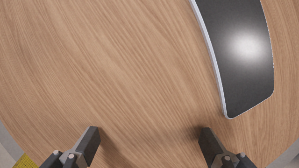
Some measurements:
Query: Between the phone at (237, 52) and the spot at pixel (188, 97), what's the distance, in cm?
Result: 5.7 cm
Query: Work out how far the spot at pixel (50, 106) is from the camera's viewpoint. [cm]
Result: 11.6 cm
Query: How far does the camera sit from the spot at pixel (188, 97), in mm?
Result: 111 mm
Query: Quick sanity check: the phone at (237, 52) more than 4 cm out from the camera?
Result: yes
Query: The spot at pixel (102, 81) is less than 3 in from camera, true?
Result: no
